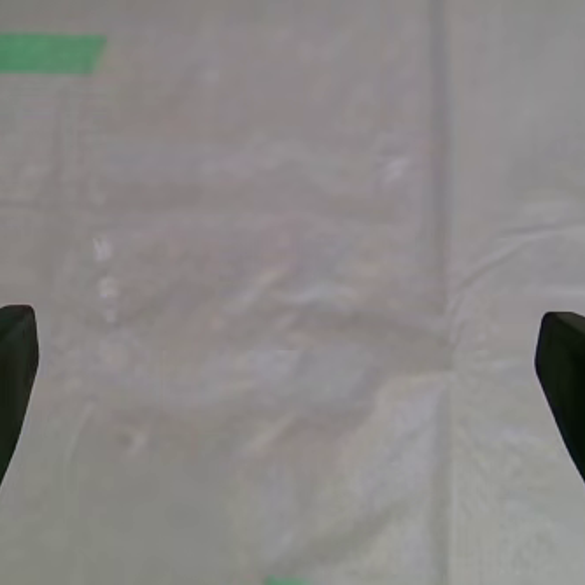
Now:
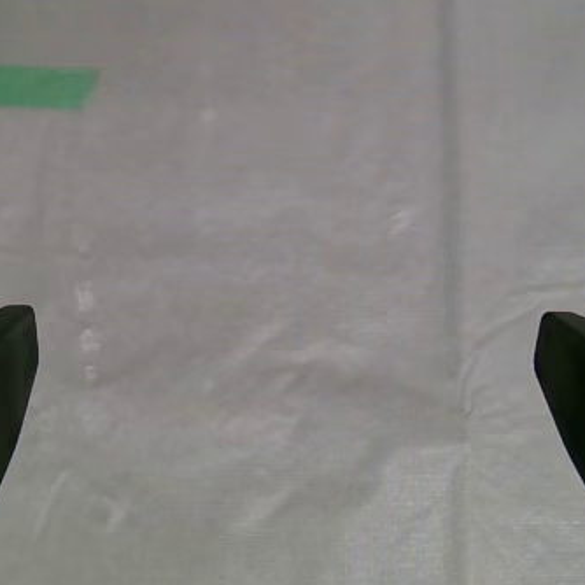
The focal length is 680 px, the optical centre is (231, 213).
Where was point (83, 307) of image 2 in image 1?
[100, 257]
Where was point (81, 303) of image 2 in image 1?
[99, 253]
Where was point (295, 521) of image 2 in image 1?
[297, 442]
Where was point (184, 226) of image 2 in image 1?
[191, 180]
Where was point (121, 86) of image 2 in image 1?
[128, 49]
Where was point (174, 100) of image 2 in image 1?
[178, 61]
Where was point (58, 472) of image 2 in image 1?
[85, 404]
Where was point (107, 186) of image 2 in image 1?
[119, 144]
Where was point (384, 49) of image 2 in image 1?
[377, 7]
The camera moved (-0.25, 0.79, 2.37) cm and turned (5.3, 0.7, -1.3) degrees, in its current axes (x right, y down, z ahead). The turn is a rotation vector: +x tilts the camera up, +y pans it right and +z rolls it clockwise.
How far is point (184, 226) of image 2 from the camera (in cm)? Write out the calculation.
In image 1: (191, 180)
Lens distortion: small
Without the rotation = (191, 180) rotated by (-5.3, -0.7, 1.3) degrees = (183, 242)
Shift in y = 242 - 226 = 16 px
Pixels from centre = 242 - 213 = 29 px
Depth = (focal length * move down - pixels from centre * move ahead) / shift = (680 * 0.79 - 29 * 2.37) / 16 = (537.2 - 68.73) / 16 = 468.47 / 16 = 29.3 cm
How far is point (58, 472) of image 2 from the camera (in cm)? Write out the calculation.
In image 1: (85, 404)
Lens distortion: small
Without the rotation = (85, 404) rotated by (-5.3, -0.7, 1.3) degrees = (66, 471)
Shift in x = 66 - 58 = 8 px, too small to triangulate
Depth: about 28.7 cm
